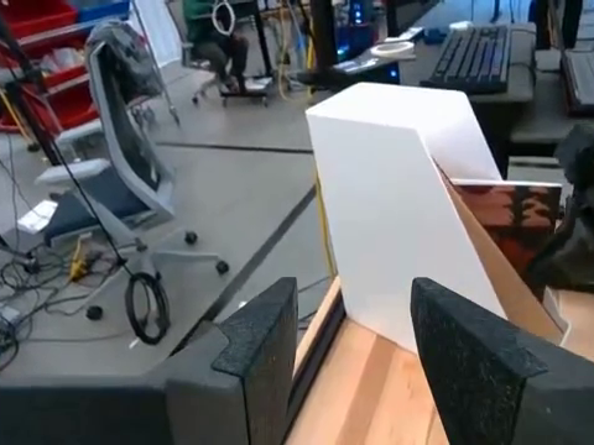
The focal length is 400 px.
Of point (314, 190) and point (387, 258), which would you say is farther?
point (314, 190)

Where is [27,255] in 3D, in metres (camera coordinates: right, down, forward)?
(-1.566, 0.191, 2.414)

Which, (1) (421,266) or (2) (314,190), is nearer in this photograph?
(1) (421,266)

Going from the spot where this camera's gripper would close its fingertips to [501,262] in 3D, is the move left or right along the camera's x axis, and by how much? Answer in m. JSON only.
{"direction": "right", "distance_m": 0.169}

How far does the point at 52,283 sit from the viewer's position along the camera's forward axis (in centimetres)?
228.8

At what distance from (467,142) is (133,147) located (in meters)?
1.53

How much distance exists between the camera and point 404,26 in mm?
734

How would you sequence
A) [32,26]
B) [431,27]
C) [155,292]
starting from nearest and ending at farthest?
1. [431,27]
2. [155,292]
3. [32,26]

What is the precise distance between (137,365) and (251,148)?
2094 millimetres

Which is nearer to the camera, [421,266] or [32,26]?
[421,266]

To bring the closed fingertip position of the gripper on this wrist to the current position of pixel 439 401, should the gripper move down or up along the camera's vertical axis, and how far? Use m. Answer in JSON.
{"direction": "down", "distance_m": 0.019}

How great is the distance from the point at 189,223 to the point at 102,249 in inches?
21.17

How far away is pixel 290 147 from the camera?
10.627 feet

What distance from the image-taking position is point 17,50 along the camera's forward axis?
82.62 inches

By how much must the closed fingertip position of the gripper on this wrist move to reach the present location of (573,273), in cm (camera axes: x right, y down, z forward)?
(21.5, 2.3, 21.0)

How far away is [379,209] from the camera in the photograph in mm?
417

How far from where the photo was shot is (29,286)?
7.576 ft

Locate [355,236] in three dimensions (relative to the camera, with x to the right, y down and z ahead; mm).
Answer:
(69, 17, 466)

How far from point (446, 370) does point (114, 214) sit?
168.9 centimetres

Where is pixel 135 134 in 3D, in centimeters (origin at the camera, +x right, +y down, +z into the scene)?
(-66.2, -36.4, 169.0)

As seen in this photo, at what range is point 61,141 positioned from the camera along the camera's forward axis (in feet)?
6.01

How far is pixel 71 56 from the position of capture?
11.178 ft

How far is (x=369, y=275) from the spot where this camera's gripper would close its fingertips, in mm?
386

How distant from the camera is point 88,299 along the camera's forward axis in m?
2.04

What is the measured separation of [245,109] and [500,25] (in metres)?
3.42

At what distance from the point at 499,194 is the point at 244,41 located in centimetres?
429.9

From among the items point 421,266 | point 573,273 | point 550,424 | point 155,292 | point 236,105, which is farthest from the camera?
point 236,105
